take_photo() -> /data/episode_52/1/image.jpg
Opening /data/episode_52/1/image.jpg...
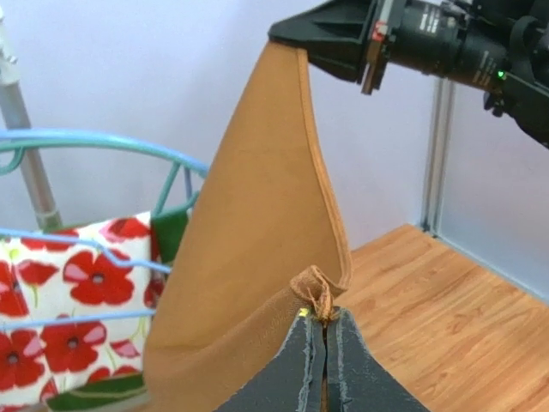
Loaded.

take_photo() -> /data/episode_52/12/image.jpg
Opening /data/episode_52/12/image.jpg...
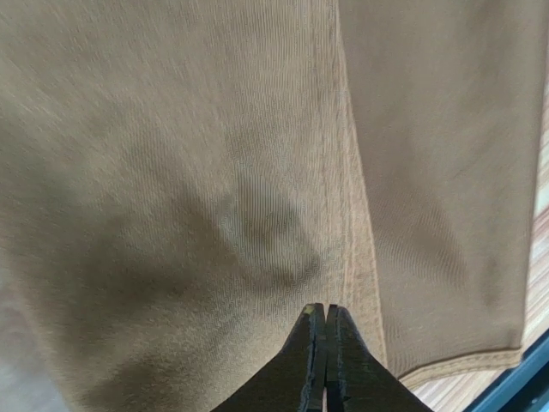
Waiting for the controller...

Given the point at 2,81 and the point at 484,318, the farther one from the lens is the point at 484,318.
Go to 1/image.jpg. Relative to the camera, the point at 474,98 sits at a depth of 100.1 cm.
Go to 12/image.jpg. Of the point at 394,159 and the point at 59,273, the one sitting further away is the point at 394,159.
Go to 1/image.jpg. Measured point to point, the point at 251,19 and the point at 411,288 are 53.6 cm apart.
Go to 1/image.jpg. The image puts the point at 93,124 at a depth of 70.3 cm.
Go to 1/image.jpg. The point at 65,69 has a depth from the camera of 65.8 cm.
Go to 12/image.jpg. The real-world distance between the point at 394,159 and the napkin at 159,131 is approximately 7.4 cm.
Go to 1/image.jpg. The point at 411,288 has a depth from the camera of 99.4 cm.
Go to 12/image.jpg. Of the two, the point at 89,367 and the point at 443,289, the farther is the point at 443,289.
